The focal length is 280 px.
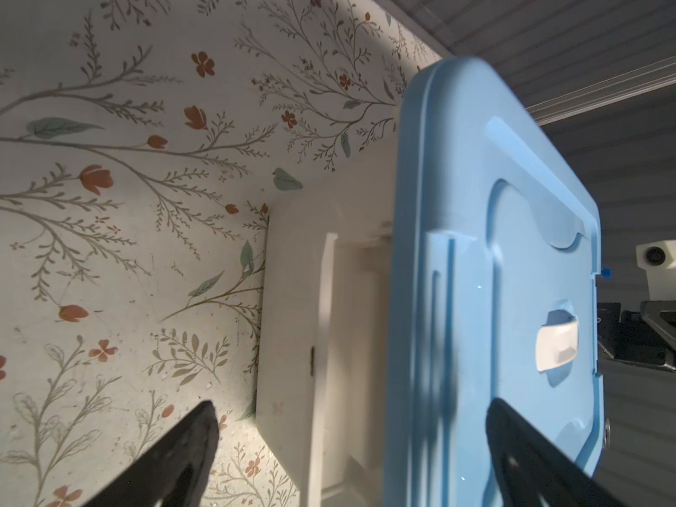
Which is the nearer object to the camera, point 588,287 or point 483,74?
point 483,74

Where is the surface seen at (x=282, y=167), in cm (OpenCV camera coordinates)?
(-5.0, -7.2, 25.9)

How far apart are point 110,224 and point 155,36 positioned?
12.3 cm

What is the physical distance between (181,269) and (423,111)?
186 mm

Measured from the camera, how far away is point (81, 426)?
172 mm

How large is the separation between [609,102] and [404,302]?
0.839 meters

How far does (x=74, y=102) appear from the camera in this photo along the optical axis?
173 mm

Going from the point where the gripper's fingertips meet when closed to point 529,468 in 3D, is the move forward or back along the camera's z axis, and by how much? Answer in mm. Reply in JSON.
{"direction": "back", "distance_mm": 24}

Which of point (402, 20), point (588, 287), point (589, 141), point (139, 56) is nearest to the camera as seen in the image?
point (139, 56)

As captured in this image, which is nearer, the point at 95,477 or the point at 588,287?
the point at 95,477

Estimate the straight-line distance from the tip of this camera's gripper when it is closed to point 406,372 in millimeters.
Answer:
24

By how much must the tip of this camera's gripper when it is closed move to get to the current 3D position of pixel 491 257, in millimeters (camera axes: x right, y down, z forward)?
(62, -49, 25)

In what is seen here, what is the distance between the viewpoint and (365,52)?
33.1 cm

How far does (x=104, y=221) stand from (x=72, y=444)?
12.1cm

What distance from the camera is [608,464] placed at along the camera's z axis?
61.4cm

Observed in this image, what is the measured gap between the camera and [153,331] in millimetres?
195

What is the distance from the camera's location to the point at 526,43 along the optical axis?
0.477m

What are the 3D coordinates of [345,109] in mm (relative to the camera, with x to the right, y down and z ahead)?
(9, -145, 309)

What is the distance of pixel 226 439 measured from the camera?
223mm

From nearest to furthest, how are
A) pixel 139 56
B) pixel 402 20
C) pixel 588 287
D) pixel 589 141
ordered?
pixel 139 56
pixel 588 287
pixel 402 20
pixel 589 141

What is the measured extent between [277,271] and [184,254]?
2.57 inches

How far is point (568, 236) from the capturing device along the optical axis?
0.699 ft

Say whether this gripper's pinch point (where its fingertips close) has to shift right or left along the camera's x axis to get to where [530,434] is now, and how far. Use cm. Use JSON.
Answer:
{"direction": "right", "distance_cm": 4.8}

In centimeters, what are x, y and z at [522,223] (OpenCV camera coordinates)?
(9.7, -1.5, 14.5)

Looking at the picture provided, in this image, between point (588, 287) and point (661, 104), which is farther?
point (661, 104)

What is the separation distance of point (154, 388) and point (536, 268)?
0.250m

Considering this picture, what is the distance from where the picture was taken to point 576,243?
228 mm
